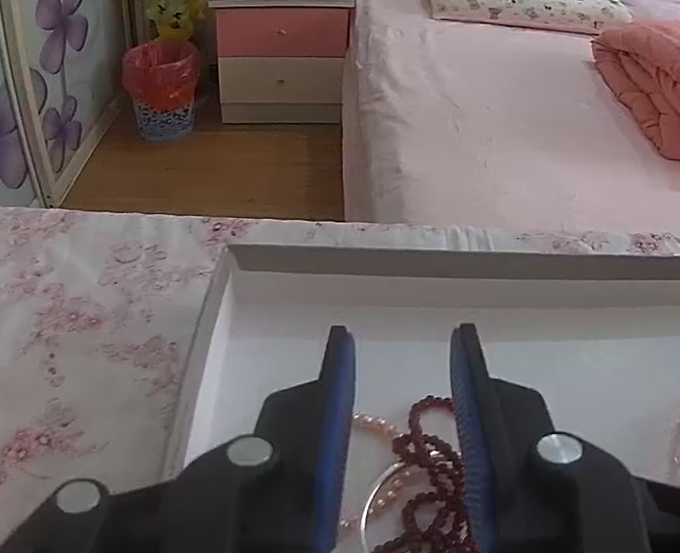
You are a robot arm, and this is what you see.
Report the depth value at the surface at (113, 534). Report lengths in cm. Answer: 6.9 centimeters
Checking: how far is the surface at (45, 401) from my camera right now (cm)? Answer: 22.5 centimeters
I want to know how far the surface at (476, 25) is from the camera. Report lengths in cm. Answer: 147.9 centimeters
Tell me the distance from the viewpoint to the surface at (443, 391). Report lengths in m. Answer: 0.236 meters
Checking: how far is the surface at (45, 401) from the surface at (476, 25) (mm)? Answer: 1562 millimeters
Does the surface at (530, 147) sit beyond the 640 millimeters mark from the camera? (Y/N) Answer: Y
